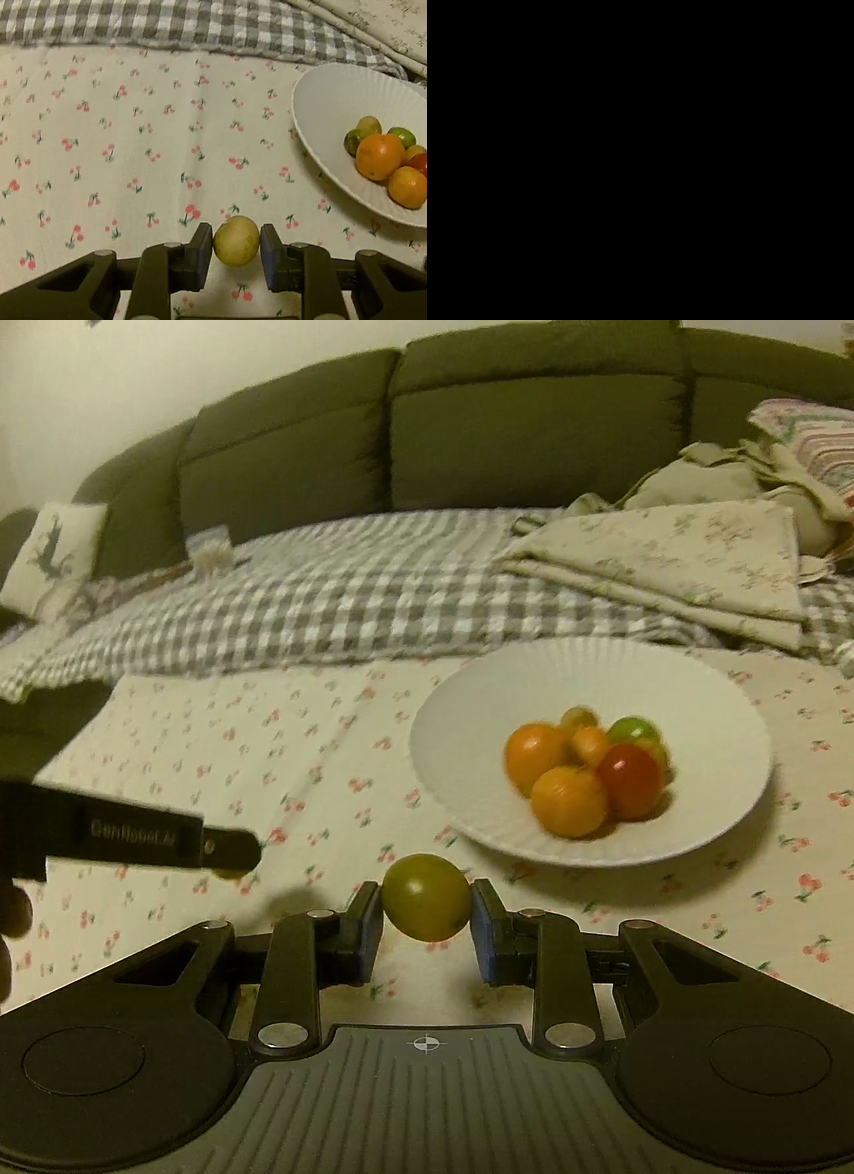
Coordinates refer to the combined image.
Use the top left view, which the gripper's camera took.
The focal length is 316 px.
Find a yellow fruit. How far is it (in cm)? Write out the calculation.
Pixel: (235, 240)
Edges: (235, 267), (237, 214)
Apparent span = sqrt((237 - 235)^2 + (267 - 214)^2) = 53 px
Physical span ≈ 2.6 cm
Depth = focal length * physical span / apparent span = 316 * 2.6 / 53 = 15.5 cm
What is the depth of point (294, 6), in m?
0.406
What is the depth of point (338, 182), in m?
0.223
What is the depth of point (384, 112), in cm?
33.6
